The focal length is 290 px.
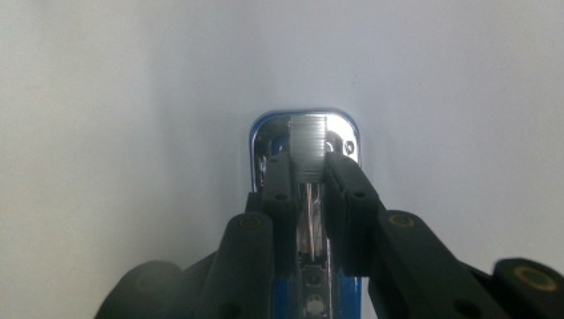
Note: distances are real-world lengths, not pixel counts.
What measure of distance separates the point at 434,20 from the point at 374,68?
0.040 meters

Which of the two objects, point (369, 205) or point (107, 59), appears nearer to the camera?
point (369, 205)

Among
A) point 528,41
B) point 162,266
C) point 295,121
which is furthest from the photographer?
point 528,41

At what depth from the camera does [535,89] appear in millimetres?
151

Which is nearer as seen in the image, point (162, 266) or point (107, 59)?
point (162, 266)

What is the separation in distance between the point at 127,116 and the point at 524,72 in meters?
0.216

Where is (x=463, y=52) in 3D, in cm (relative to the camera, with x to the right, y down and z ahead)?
(9.7, -5.7, 15.2)

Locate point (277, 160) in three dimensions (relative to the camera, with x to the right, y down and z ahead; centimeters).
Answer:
(-0.1, 0.0, 10.3)

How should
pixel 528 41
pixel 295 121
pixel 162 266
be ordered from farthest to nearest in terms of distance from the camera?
pixel 528 41 → pixel 295 121 → pixel 162 266

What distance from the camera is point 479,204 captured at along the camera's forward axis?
0.154 metres

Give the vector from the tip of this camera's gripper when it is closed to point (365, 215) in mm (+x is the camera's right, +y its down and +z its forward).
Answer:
(13, 8, -38)

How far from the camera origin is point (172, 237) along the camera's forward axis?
0.532ft

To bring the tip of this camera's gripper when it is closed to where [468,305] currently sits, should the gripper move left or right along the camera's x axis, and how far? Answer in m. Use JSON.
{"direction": "right", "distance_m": 0.022}

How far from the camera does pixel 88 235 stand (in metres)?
0.164

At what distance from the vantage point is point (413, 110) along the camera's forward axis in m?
0.154

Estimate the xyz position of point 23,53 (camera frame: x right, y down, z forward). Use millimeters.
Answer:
(-146, -59, 162)

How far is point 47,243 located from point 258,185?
130mm

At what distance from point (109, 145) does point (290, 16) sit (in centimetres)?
12.3

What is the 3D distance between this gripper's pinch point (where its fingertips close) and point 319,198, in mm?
12

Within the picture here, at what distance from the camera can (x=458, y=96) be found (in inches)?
6.03

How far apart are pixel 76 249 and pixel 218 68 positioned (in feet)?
0.432

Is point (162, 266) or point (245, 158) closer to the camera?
point (162, 266)

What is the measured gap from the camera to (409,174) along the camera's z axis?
0.156 meters

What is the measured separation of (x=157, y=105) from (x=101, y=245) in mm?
86

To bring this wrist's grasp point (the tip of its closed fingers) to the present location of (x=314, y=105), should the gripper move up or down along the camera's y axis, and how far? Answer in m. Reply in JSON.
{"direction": "up", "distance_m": 0.036}

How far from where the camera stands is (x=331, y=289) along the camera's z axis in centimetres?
10.7

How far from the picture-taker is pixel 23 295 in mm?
167
